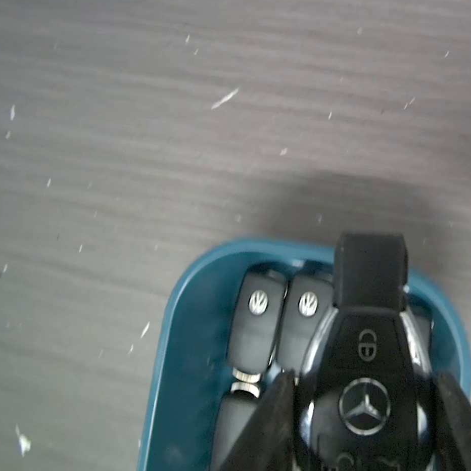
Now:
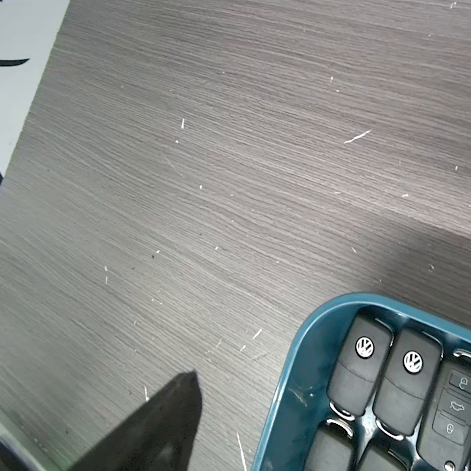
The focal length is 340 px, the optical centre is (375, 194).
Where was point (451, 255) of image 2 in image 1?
[335, 203]
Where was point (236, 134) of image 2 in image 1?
[83, 116]
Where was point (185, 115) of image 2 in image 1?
[14, 102]
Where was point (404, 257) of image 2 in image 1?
[290, 214]
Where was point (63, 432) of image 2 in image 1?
out of view
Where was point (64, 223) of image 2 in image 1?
out of view
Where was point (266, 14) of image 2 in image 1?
out of view
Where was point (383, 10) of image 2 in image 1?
out of view
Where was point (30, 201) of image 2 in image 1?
out of view
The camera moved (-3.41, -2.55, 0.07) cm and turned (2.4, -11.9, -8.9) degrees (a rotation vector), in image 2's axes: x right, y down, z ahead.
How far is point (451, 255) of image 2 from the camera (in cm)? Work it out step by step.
Same point in image 1: (335, 203)
Lens distortion: small
Corrected for the turn = (335, 203) rotated by (-2.4, 11.9, 8.9) degrees = (404, 216)
Disparity in x = 404 - 451 = -47 px
Pixels from centre = 404 - 375 = 29 px
Depth = (focal length * move right - pixels from centre * move ahead) / disparity = (340 * (-3.41) - 29 * 0.07) / (-47) = (-1159.4 - 2.03) / (-47) = -1161.43 / (-47) = 24.7 cm
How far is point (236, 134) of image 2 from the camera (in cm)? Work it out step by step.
Same point in image 1: (83, 116)
Lens distortion: small, but non-square pixels can throw off triangulation
Depth ≈ 32.3 cm
